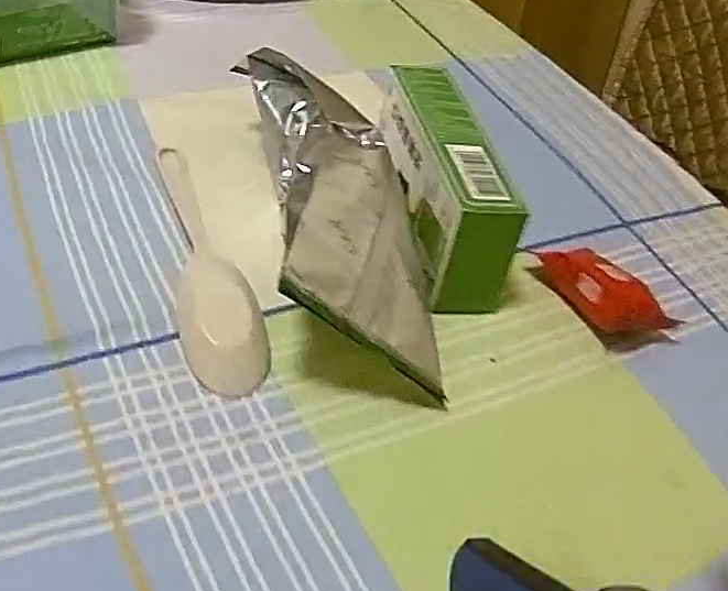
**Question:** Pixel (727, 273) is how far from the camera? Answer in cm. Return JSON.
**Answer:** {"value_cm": 42.6}

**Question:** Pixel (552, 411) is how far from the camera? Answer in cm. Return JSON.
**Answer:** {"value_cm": 32.7}

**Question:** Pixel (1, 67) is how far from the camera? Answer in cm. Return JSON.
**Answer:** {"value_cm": 45.0}

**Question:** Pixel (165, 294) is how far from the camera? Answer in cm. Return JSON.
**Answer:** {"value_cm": 33.5}

